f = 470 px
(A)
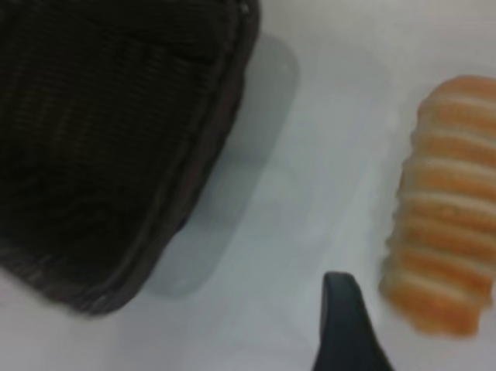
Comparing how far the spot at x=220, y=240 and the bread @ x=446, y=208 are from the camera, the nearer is the bread @ x=446, y=208.
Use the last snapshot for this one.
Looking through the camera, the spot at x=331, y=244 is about 314 mm away.
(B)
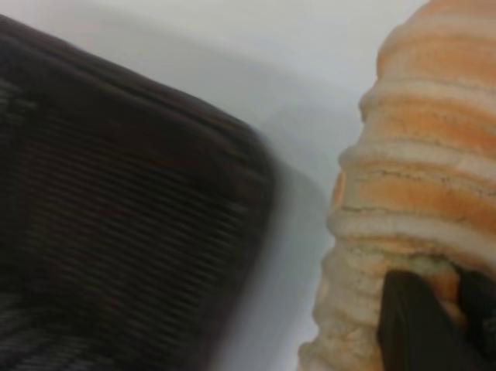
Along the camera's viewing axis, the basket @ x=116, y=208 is 319 mm out.
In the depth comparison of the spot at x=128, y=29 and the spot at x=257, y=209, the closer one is the spot at x=257, y=209.
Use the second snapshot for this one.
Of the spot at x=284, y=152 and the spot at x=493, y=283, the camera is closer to the spot at x=493, y=283.
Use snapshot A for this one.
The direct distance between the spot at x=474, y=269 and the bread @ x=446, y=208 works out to 35 mm.
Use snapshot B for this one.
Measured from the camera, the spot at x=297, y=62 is 329 mm away.
